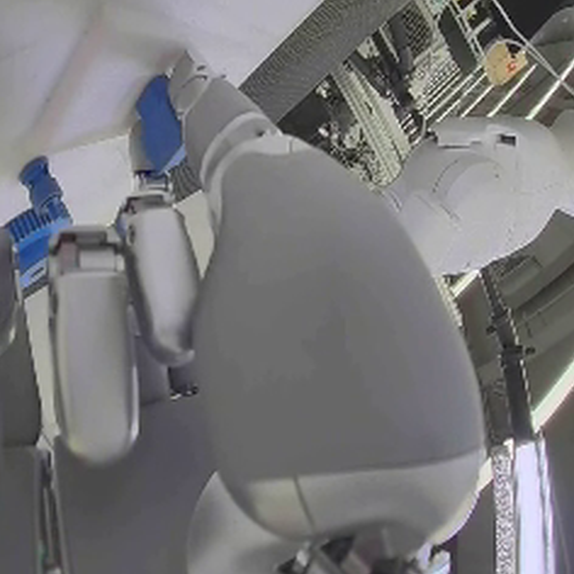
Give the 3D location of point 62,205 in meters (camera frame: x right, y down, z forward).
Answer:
(-0.097, -0.025, 0.118)

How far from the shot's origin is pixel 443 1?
2826 millimetres

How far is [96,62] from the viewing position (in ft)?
0.279

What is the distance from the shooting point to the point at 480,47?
9.645 feet

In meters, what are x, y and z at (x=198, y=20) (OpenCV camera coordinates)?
(-0.033, -0.083, 0.108)

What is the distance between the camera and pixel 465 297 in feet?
10.279

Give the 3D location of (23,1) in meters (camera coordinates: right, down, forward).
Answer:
(-0.058, -0.049, 0.045)

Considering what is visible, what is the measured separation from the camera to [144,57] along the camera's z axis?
0.103 metres

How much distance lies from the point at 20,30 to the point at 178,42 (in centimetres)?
7.2

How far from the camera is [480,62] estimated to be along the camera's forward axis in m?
2.989

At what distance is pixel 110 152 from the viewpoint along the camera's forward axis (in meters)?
0.159

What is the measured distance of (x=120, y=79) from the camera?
104 mm

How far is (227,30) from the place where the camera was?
13.1cm

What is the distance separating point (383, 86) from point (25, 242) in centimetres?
75.5
